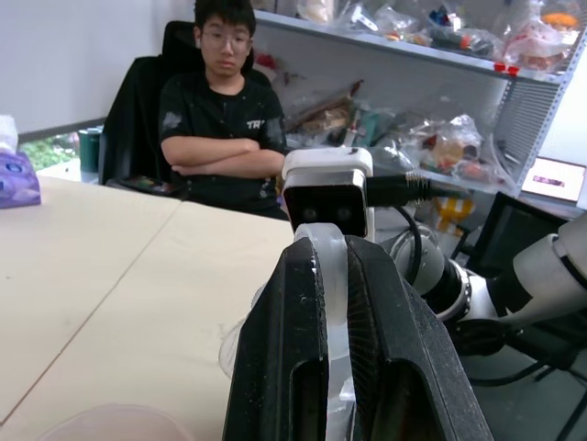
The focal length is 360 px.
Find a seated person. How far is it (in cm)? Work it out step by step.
Location: (226, 109)
Endpoints: (160, 109), (282, 109)
Span in pixels = 282 - 160 = 122 px
Physical span: about 37.4 cm
Distance from the camera = focal length * physical span / span in pixels = 360 * 37.4 / 122 = 110.4 cm
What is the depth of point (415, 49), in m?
1.335
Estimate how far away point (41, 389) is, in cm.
29.9
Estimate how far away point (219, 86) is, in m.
1.070
